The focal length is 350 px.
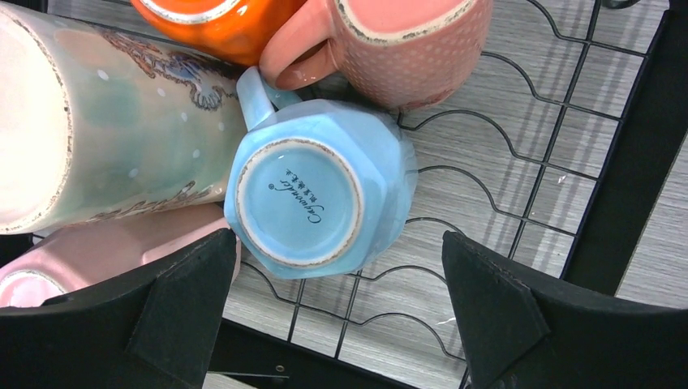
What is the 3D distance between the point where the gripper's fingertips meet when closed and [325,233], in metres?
0.025

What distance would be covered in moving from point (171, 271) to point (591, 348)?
9.9cm

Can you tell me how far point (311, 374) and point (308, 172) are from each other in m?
0.171

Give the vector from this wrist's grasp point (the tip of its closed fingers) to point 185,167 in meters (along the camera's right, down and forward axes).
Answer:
(-0.067, -0.031, 0.003)

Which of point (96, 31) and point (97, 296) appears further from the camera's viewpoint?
point (96, 31)

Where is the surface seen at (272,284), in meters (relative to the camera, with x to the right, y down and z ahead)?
(-0.057, 0.071, 0.281)

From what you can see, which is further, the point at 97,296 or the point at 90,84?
the point at 90,84

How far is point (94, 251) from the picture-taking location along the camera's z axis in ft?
0.527

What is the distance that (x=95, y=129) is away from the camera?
109 millimetres

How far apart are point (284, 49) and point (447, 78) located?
0.072 m

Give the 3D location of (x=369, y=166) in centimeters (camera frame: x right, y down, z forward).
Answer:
(0.9, -1.0, 11.9)

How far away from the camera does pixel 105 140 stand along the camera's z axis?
0.114 metres

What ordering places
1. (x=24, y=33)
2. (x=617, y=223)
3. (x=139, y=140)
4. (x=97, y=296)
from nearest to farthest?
(x=97, y=296) → (x=24, y=33) → (x=139, y=140) → (x=617, y=223)

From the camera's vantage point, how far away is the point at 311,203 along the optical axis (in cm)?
12.4

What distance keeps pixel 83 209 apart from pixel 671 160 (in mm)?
241

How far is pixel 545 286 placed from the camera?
0.087m

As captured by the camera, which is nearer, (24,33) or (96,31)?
(24,33)

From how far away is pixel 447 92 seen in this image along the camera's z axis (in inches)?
7.05

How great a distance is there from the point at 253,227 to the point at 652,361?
4.43 inches

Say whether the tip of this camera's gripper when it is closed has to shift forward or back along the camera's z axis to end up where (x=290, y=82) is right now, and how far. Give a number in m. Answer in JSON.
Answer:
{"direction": "forward", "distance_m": 0.027}

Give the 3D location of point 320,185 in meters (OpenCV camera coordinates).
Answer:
(-0.008, -0.004, 0.122)

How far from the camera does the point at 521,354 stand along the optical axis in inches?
3.32

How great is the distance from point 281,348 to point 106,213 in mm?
159

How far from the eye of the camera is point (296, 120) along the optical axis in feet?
0.401

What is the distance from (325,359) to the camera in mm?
252

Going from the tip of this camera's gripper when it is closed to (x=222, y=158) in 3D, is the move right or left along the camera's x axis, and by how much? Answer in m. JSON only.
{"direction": "left", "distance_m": 0.058}

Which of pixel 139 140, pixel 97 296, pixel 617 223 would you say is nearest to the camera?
pixel 97 296
